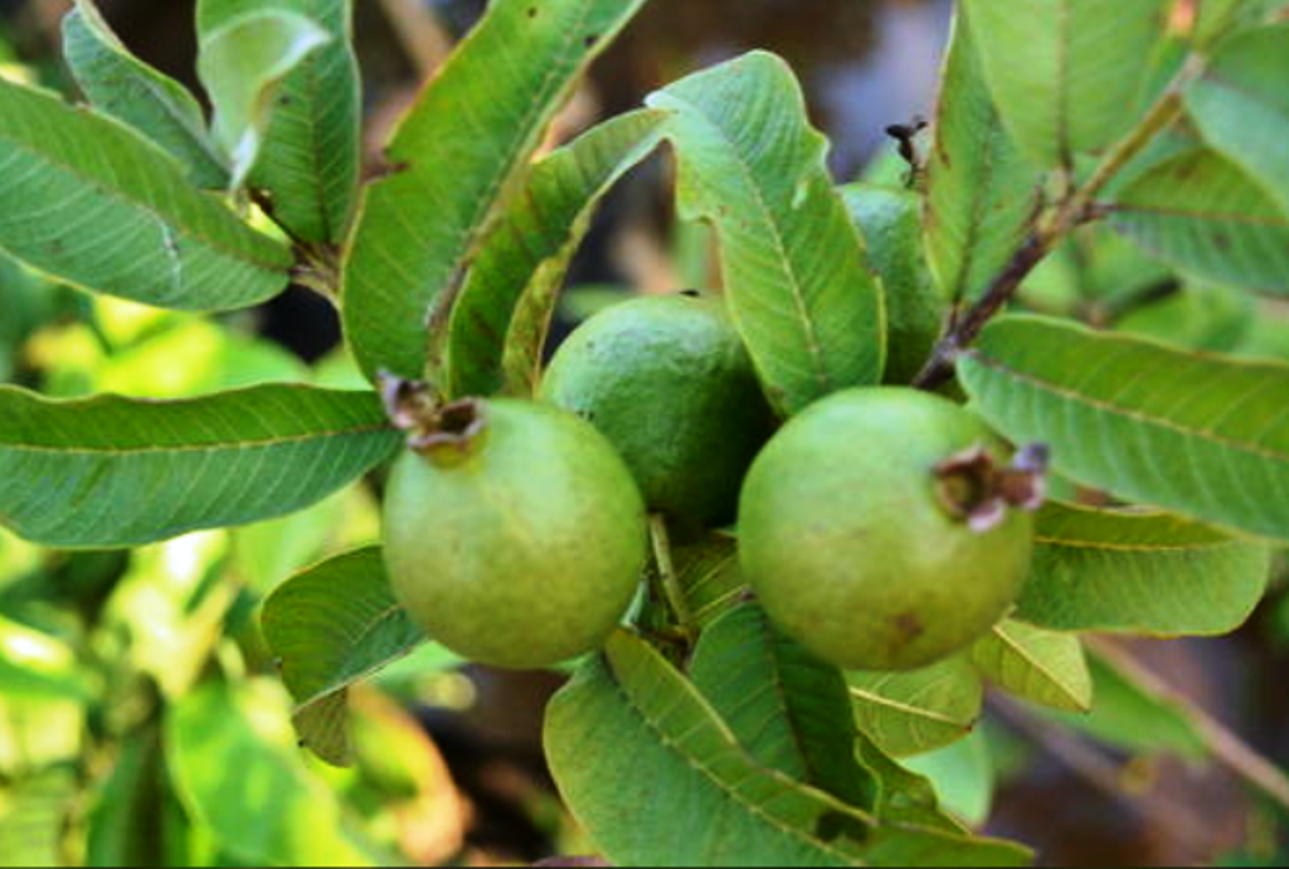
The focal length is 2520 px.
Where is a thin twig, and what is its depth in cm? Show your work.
Pixel: (1052, 234)
Edges: (918, 387), (1196, 62)
Apparent span = sqrt((1196 - 918)**2 + (387 - 62)**2) = 428 px
Physical span ~ 8.1 cm
Distance = focal length * physical span / apparent span = 2520 * 8.1 / 428 = 47.7 cm
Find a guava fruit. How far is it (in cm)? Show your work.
Pixel: (886, 528)
Edges: (739, 523), (1032, 535)
Apparent span = sqrt((1032 - 739)**2 + (535 - 523)**2) = 293 px
Physical span ~ 5.0 cm
Distance = focal length * physical span / apparent span = 2520 * 5.0 / 293 = 43.0 cm
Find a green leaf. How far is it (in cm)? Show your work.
Pixel: (776, 229)
Edges: (714, 67), (836, 389)
Apparent span = sqrt((836 - 714)**2 + (389 - 67)**2) = 344 px
Physical span ~ 6.6 cm
Distance = focal length * physical span / apparent span = 2520 * 6.6 / 344 = 48.3 cm
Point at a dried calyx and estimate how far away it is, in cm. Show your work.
Pixel: (991, 485)
Edges: (938, 494), (1047, 474)
Apparent span = sqrt((1047 - 938)**2 + (494 - 474)**2) = 111 px
Physical span ~ 1.9 cm
Distance = focal length * physical span / apparent span = 2520 * 1.9 / 111 = 43.1 cm
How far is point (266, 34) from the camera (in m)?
0.44
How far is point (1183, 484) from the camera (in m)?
0.44
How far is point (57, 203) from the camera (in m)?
0.49
